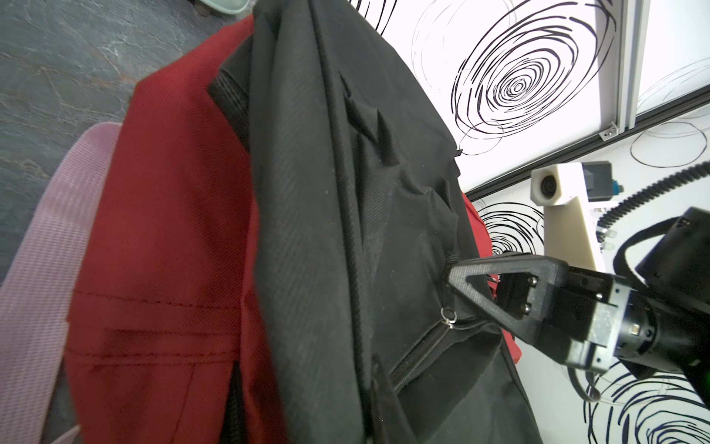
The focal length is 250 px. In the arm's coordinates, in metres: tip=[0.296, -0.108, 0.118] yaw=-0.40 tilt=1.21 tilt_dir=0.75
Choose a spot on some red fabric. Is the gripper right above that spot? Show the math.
Red fabric: pixel (164, 309)
Going straight down, the gripper lands at: (228, 373)
Error right in the picture ≈ -0.055 m
Error up in the picture ≈ 0.018 m
Picture right, in the arm's axes = (cos(yaw), sin(yaw)) = (cos(-0.40), sin(-0.40)) = (0.921, -0.389)
Picture up, in the arm's axes = (-sin(yaw), cos(yaw)) = (0.389, 0.921)
Move = error right × picture right + error up × picture up = -0.055 × (0.921, -0.389) + 0.018 × (0.389, 0.921) = (-0.044, 0.038) m
Goal = tip + move = (0.296, -0.108) + (-0.044, 0.038) = (0.252, -0.070) m
Length of the move = √((-0.044)² + 0.038²) = 0.058 m
Lined up (within 0.02 m)? 0.058 ≥ 0.02, so no
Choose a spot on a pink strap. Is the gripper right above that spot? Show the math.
Pink strap: pixel (90, 154)
Going straight down, the gripper lands at: (228, 373)
Error right in the picture ≈ -0.106 m
Error up in the picture ≈ 0.097 m
Picture right, in the arm's axes = (cos(yaw), sin(yaw)) = (cos(-0.40), sin(-0.40)) = (0.921, -0.389)
Picture up, in the arm's axes = (-sin(yaw), cos(yaw)) = (0.389, 0.921)
Move = error right × picture right + error up × picture up = -0.106 × (0.921, -0.389) + 0.097 × (0.389, 0.921) = (-0.060, 0.131) m
Goal = tip + move = (0.296, -0.108) + (-0.060, 0.131) = (0.236, 0.023) m
Length of the move = √((-0.060)² + 0.131²) = 0.144 m
Lined up (within 0.02 m)? 0.144 ≥ 0.02, so no
